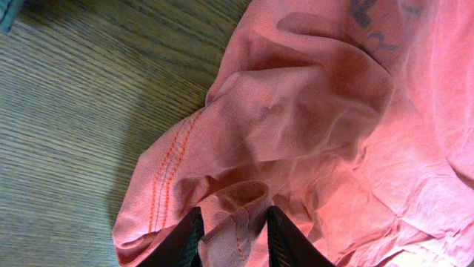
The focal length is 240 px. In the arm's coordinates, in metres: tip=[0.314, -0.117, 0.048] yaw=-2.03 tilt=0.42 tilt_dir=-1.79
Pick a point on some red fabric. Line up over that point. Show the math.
Red fabric: at (328, 136)
Spot straight below the gripper: (235, 219)
Offset right in the picture: about 0.088 m
Offset up in the picture: about 0.008 m
Picture right, in the arm's axes = (cos(yaw), sin(yaw)) = (cos(-2.03), sin(-2.03)) = (-0.443, -0.896)
Picture up, in the arm's axes = (-sin(yaw), cos(yaw)) = (0.896, -0.443)
Move = offset right * picture right + offset up * picture up = 0.088 * (-0.443, -0.896) + 0.008 * (0.896, -0.443) = (-0.032, -0.082) m
New position = tip + move = (0.314, -0.117) + (-0.032, -0.082) = (0.282, -0.199) m
Length of the move = sqrt((-0.032)^2 + (-0.082)^2) = 0.088 m
Lined up already (within 0.02 m)? 0.088 >= 0.02, so no
